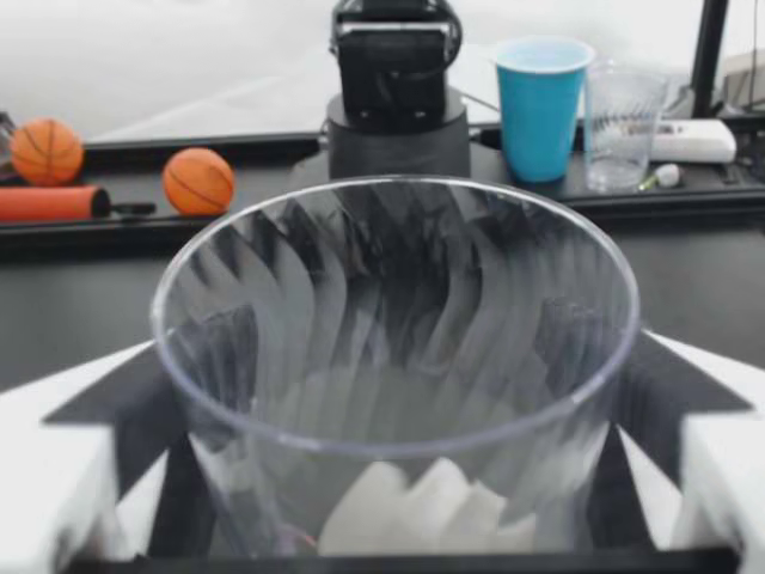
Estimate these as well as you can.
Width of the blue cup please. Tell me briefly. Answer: Maybe 71 mm.
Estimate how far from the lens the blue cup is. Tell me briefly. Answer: It's roughly 690 mm from the lens.
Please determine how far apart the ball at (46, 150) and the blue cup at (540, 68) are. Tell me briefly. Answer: approx 473 mm
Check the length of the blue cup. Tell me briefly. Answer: I'd say 135 mm.
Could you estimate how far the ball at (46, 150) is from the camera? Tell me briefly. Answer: Close to 729 mm.
